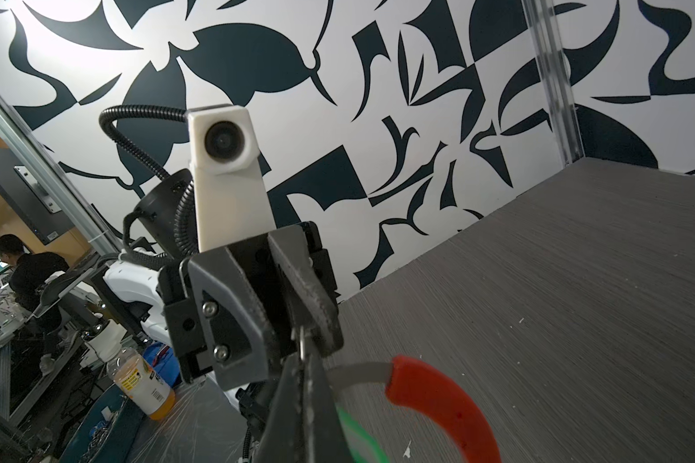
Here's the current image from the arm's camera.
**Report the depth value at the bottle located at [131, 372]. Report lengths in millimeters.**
Depth: 654 millimeters.

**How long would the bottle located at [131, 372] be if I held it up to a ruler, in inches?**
Estimated 6.8 inches.

